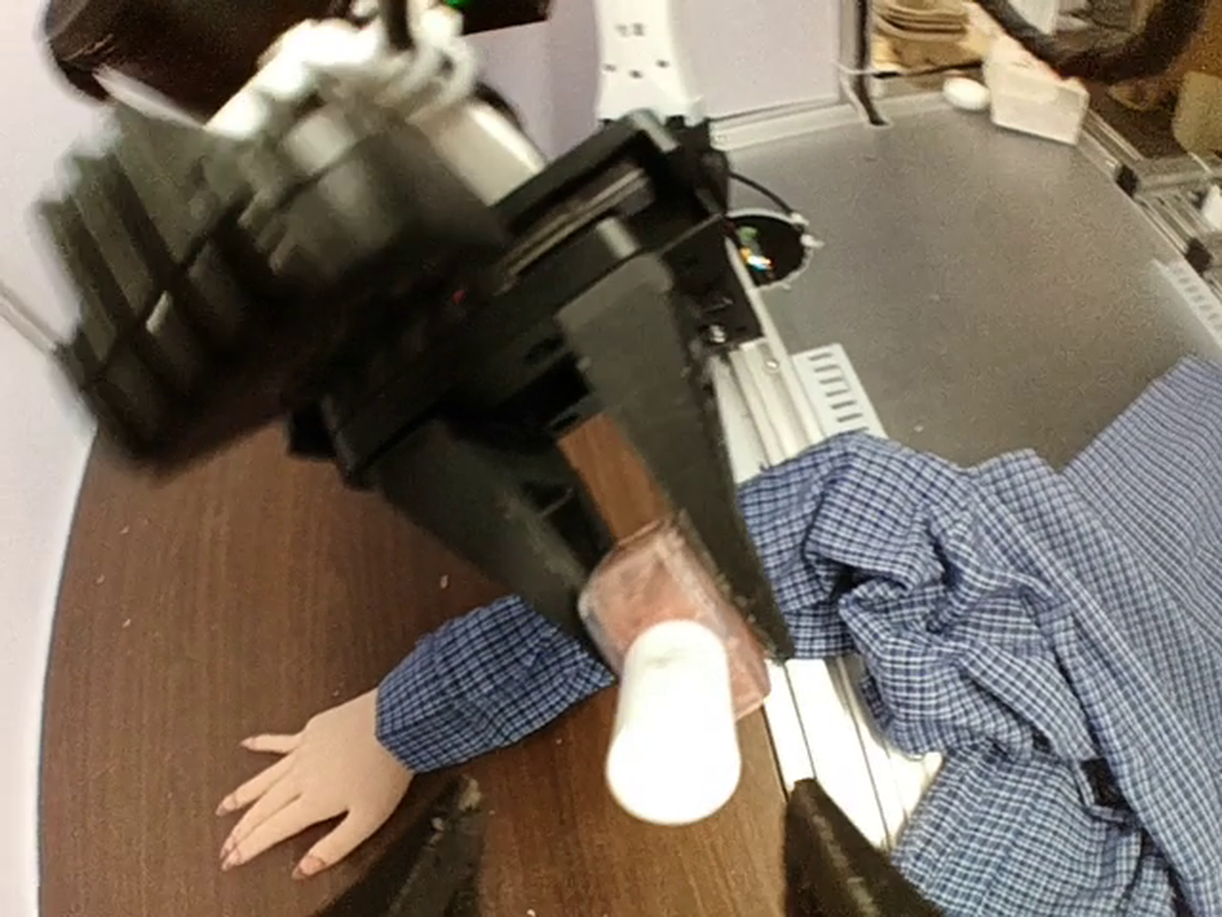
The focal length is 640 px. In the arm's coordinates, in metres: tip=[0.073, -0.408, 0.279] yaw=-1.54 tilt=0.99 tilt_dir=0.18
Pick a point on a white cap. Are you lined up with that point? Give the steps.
White cap: pixel (673, 759)
Spot straight below the gripper: (635, 811)
Offset right in the picture: about 0.011 m
Offset up in the picture: about 0.006 m
Picture right, in the arm's axes = (cos(yaw), sin(yaw)) = (cos(-1.54), sin(-1.54)) = (0.031, -1.000)
Picture up, in the arm's axes = (-sin(yaw), cos(yaw)) = (1.000, 0.031)
Move = offset right * picture right + offset up * picture up = 0.011 * (0.031, -1.000) + 0.006 * (1.000, 0.031) = (0.006, -0.011) m
Target = tip + move = (0.073, -0.408) + (0.006, -0.011) = (0.079, -0.419) m
Distance to move = sqrt(0.006^2 + (-0.011)^2) = 0.013 m
Lined up (within 0.02 m)? 0.013 < 0.02, so yes
